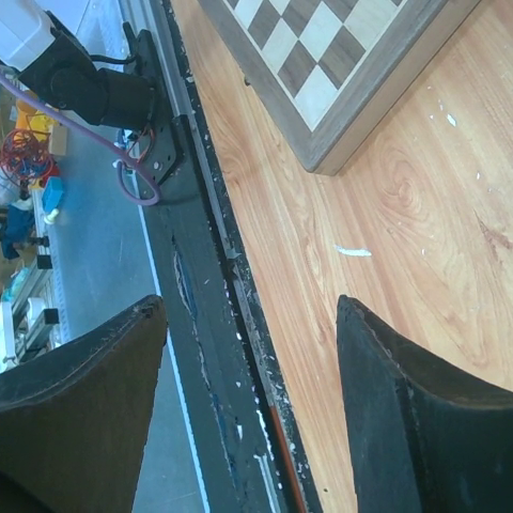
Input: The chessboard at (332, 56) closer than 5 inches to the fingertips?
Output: no
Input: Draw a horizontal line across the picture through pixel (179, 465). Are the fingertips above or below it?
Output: above
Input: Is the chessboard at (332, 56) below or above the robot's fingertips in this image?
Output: above
